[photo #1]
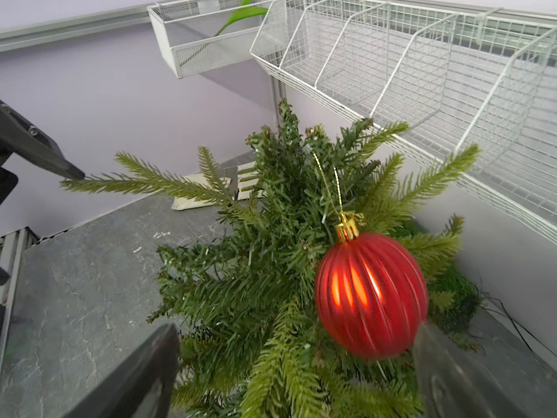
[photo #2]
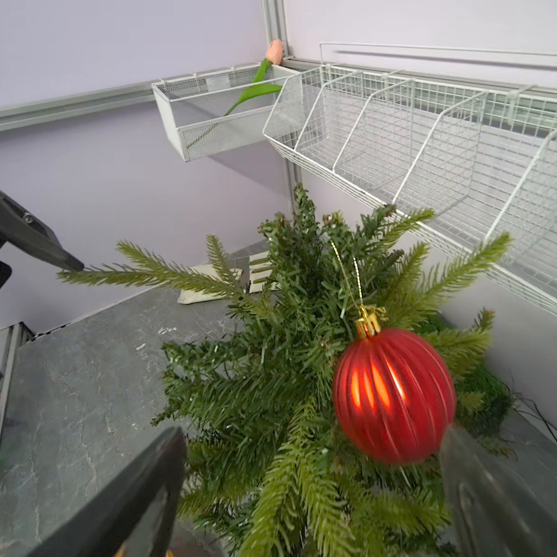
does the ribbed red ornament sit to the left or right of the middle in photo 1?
right
